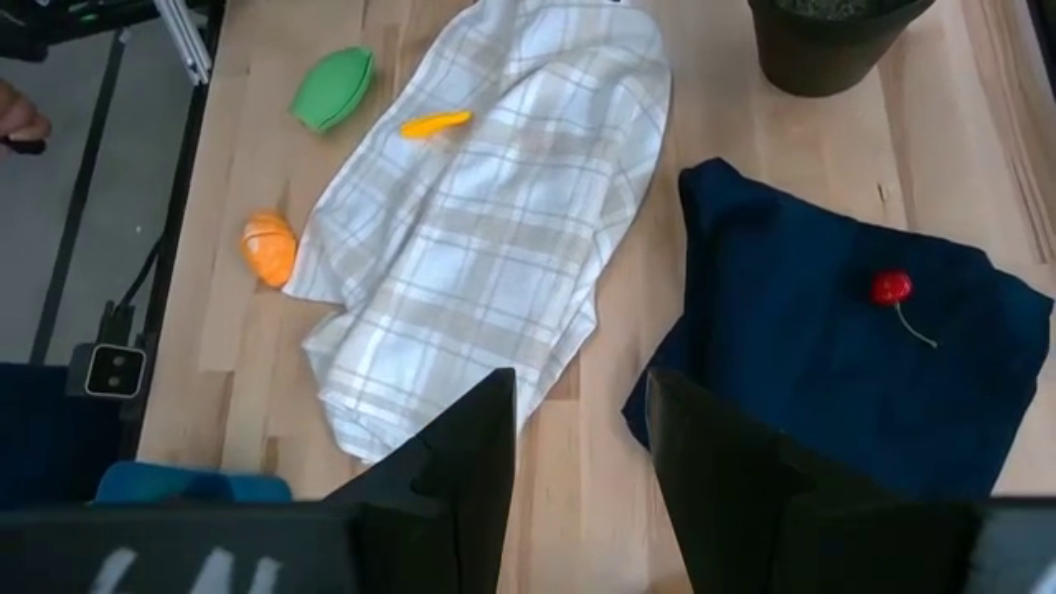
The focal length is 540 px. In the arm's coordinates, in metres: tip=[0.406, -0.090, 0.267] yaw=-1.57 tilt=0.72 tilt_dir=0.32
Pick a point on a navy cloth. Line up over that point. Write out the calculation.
Navy cloth: at (908, 410)
Going straight down, the gripper lands at: (663, 447)
Gap right in the image ≈ 0.147 m
Gap up in the image ≈ 0.020 m
Image right, in the arm's axes = (cos(yaw), sin(yaw)) = (cos(-1.57), sin(-1.57)) = (0.001, -1.000)
Image up, in the arm's axes = (-sin(yaw), cos(yaw)) = (1.000, 0.001)
Move = gap right × image right + gap up × image up = 0.147 × (0.001, -1.000) + 0.020 × (1.000, 0.001) = (0.020, -0.147) m
Target = tip + move = (0.406, -0.090) + (0.020, -0.147) = (0.426, -0.237) m
Length of the move = √(0.020² + (-0.147)²) = 0.148 m
Lined up to begin with (within 0.02 m)? 0.148 ≥ 0.02, so no
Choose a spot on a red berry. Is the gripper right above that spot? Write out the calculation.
Red berry: at (893, 286)
Going straight down, the gripper lands at: (663, 447)
Gap right in the image ≈ 0.147 m
Gap up in the image ≈ 0.093 m
Image right, in the arm's axes = (cos(yaw), sin(yaw)) = (cos(-1.57), sin(-1.57)) = (0.001, -1.000)
Image up, in the arm's axes = (-sin(yaw), cos(yaw)) = (1.000, 0.001)
Move = gap right × image right + gap up × image up = 0.147 × (0.001, -1.000) + 0.093 × (1.000, 0.001) = (0.093, -0.147) m
Target = tip + move = (0.406, -0.090) + (0.093, -0.147) = (0.499, -0.237) m
Length of the move = √(0.093² + (-0.147)²) = 0.174 m
Lined up (within 0.02 m)? 0.174 ≥ 0.02, so no
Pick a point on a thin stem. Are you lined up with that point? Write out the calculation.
Thin stem: at (914, 332)
Going straight down, the gripper lands at: (663, 447)
Gap right in the image ≈ 0.159 m
Gap up in the image ≈ 0.066 m
Image right, in the arm's axes = (cos(yaw), sin(yaw)) = (cos(-1.57), sin(-1.57)) = (0.001, -1.000)
Image up, in the arm's axes = (-sin(yaw), cos(yaw)) = (1.000, 0.001)
Move = gap right × image right + gap up × image up = 0.159 × (0.001, -1.000) + 0.066 × (1.000, 0.001) = (0.066, -0.159) m
Target = tip + move = (0.406, -0.090) + (0.066, -0.159) = (0.472, -0.249) m
Length of the move = √(0.066² + (-0.159)²) = 0.172 m
Lined up (within 0.02 m)? 0.172 ≥ 0.02, so no
